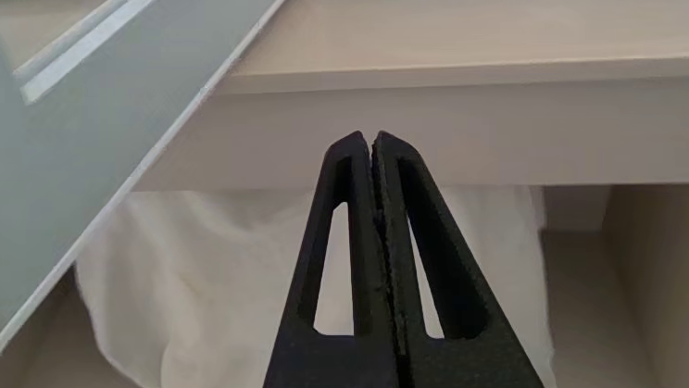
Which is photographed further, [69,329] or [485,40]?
[69,329]

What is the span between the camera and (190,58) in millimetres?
314

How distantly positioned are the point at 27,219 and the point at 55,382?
2.237 feet

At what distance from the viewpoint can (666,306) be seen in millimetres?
713

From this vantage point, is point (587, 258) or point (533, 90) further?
point (587, 258)

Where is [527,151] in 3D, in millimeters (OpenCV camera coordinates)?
(123, -29, 412)

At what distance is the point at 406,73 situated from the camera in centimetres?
36.8

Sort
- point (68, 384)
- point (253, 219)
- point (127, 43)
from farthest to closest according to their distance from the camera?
point (68, 384) > point (253, 219) > point (127, 43)

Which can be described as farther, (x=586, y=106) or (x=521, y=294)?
(x=521, y=294)

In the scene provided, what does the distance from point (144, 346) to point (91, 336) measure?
0.15 meters

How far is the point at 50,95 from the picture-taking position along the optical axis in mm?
214

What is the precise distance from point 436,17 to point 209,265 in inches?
14.55

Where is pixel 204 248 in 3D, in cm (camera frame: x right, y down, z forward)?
(-15.1, 5.7, 63.6)

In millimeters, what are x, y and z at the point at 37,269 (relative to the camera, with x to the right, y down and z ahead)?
(-112, 27, 214)

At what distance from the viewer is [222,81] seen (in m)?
0.38

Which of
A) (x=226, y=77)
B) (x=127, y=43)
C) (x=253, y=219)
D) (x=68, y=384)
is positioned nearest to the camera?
(x=127, y=43)

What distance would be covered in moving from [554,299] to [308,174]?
1.729 feet

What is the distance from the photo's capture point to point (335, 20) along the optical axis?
1.381 feet

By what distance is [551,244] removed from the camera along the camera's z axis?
2.915 feet

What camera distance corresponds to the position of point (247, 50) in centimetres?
39.8

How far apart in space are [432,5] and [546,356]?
1.602ft

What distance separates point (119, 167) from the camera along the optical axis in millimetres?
258

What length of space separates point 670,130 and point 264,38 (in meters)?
0.28
